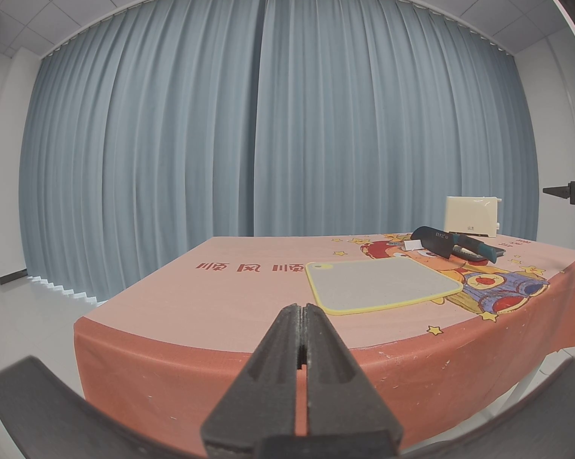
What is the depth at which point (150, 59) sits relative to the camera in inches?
38.01

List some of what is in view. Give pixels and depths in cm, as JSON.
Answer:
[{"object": "cream toaster", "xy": [470, 214], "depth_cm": 59.3}, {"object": "knife", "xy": [453, 243], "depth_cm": 37.5}, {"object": "grey cutting board", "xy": [378, 282], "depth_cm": 31.7}]

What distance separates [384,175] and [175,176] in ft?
4.58

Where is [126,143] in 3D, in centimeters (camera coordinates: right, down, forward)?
(-119.7, -60.2, 110.2)

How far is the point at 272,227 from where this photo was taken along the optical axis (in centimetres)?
123.2

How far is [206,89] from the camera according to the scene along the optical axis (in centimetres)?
105.2

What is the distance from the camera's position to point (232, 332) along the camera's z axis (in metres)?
0.21

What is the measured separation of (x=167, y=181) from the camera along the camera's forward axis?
118.5 cm

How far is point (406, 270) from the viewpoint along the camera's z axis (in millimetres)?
353

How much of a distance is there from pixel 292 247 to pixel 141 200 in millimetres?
1247

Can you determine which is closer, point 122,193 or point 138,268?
point 122,193

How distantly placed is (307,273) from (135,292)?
0.30m

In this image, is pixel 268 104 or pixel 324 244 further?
pixel 268 104

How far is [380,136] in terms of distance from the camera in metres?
1.12

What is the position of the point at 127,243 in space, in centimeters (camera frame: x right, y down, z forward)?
(-122.0, 13.6, 124.9)

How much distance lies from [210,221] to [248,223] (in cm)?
24.1

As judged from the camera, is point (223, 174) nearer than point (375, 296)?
No

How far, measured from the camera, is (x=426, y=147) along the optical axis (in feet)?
3.75
